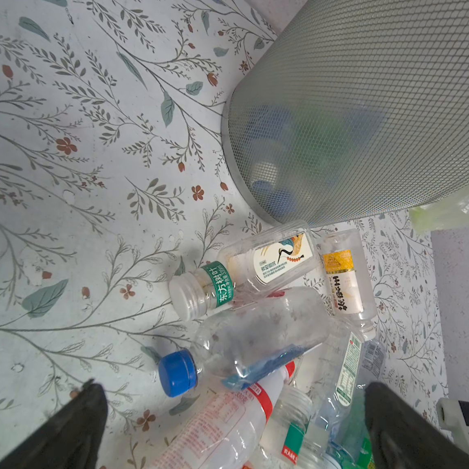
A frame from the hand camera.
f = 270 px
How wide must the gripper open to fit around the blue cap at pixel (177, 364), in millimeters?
29 millimeters
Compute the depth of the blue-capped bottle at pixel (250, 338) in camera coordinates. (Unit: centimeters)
23.7 centimeters
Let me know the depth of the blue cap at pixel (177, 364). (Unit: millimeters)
220 millimeters
